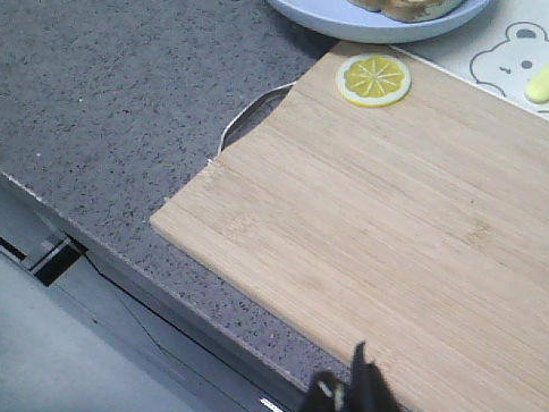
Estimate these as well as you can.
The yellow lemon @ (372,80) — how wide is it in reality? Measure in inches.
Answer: Maybe 2.3 inches.
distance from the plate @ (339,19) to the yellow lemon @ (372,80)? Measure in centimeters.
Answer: ~7.5 centimeters
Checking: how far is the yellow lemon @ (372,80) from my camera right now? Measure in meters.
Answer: 0.437 meters from the camera.
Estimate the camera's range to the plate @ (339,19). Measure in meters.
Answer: I'd say 0.472 meters.
